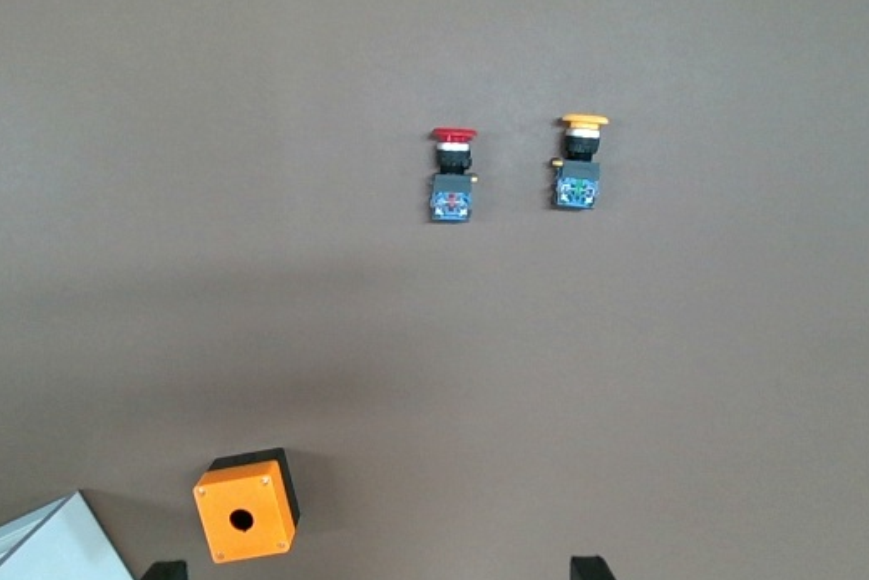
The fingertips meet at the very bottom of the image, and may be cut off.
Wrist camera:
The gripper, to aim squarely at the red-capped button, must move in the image up.
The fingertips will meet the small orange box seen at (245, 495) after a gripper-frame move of 5.6 inches left, 5.1 inches down and 15.7 inches forward.
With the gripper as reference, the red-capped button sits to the right.
